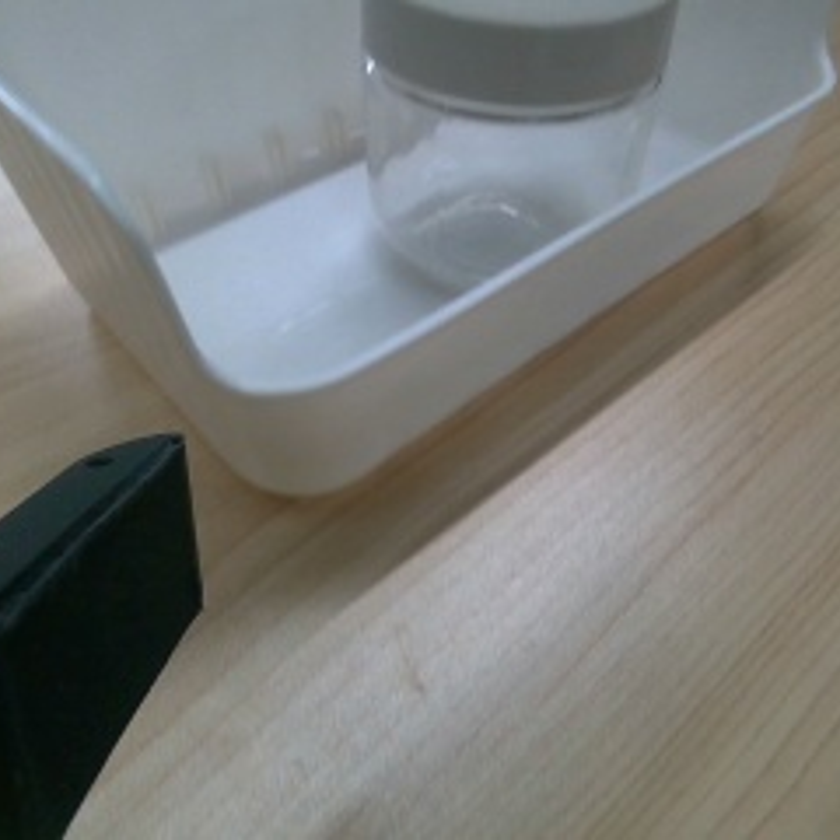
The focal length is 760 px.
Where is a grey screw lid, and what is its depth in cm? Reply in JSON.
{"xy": [512, 54], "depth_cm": 16.3}
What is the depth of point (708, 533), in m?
0.190
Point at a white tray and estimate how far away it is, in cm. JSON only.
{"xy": [166, 113], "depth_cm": 23.3}
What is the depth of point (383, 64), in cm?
18.0
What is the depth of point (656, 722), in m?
0.160
